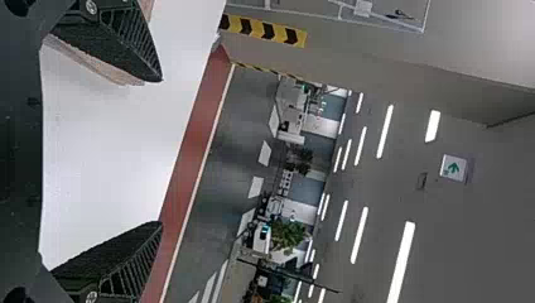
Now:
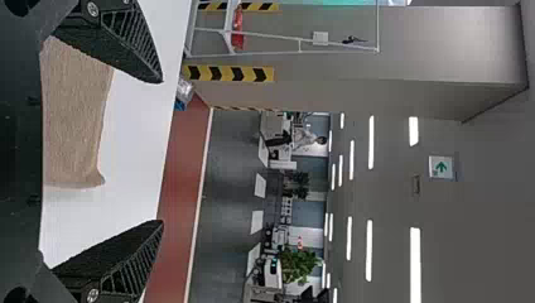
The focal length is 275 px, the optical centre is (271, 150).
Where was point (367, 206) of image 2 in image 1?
[367, 193]
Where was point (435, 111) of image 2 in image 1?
[463, 109]
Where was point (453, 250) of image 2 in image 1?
[445, 250]
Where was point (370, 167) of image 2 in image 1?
[378, 156]
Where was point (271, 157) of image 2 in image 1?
[281, 127]
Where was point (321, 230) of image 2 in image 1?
[315, 208]
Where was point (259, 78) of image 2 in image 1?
[289, 40]
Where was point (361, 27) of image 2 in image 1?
[409, 3]
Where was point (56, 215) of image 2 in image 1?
[90, 108]
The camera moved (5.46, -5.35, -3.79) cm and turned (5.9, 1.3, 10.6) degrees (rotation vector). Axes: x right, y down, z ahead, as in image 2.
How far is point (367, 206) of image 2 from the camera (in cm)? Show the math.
Same point in image 1: (367, 193)
Lens distortion: small
Without the rotation = (367, 193) rotated by (-5.9, -1.3, -10.6) degrees = (371, 204)
Shift in x = 371 − 367 = 4 px, too small to triangulate
Estimated depth ≈ 648.8 cm
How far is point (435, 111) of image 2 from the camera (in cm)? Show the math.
Same point in image 1: (463, 109)
Lens distortion: small
Without the rotation = (463, 109) rotated by (-5.9, -1.3, -10.6) degrees = (443, 105)
Shift in x = 443 − 435 = 8 px, too small to triangulate
Estimated depth ≈ 261.4 cm
